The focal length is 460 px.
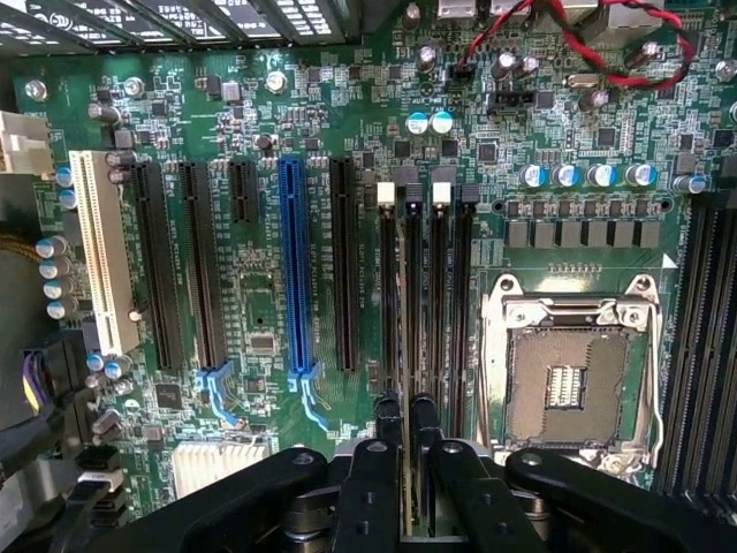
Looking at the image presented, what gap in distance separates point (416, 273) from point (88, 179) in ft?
0.445

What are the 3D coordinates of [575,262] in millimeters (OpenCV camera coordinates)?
(86, -8, 187)

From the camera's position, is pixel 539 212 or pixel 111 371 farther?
pixel 111 371

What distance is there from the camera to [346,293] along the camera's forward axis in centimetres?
19.2

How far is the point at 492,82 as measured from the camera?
0.173 m

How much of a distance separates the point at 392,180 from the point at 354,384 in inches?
3.63

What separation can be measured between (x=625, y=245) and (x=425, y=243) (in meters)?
0.079

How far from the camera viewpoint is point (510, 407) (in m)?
0.202

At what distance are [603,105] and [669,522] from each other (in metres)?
0.140

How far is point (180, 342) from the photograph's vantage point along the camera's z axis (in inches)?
8.06

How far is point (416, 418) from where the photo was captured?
138 mm

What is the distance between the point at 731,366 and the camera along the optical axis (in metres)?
0.189

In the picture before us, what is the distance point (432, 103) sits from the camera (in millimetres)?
177

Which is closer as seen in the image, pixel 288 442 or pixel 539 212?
pixel 539 212

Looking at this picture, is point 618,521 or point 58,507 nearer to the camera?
point 618,521

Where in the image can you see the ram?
(407,508)

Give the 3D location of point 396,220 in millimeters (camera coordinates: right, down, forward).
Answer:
(12, -25, 185)

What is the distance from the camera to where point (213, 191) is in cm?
19.0

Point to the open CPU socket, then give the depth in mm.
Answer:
[568, 385], 199 mm
